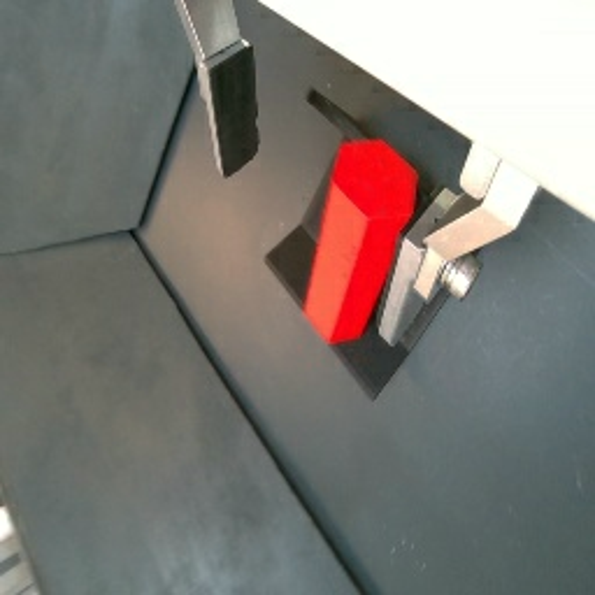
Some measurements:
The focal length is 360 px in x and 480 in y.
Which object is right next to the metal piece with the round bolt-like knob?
The red hexagonal block

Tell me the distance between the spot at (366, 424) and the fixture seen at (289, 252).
about 125 mm

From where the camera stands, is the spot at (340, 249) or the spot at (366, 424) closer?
the spot at (340, 249)

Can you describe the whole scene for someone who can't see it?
A bright red, six-sided block stands on a dark grey surface, over a darker patch. Metal gripper-like parts reach in from the top and right, one of them with a black pad at its end. Dark grey panels meet at the left, and a bright white area fills the upper right corner.

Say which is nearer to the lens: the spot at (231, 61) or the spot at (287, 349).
the spot at (231, 61)

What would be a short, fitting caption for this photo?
Red hexagonal block beside a metal bracket

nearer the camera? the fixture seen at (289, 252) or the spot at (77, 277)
the fixture seen at (289, 252)

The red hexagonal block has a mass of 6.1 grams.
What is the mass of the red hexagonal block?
6.1 grams

